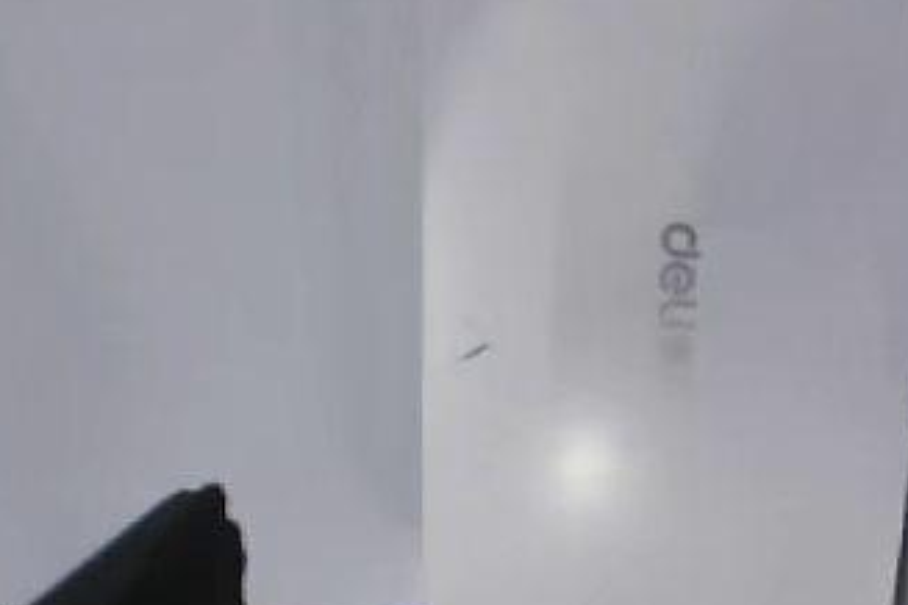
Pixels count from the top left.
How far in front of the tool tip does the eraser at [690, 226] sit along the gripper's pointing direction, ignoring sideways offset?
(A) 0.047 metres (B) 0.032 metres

(A) 0.047 metres

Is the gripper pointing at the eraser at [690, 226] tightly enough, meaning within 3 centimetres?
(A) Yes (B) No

(A) Yes

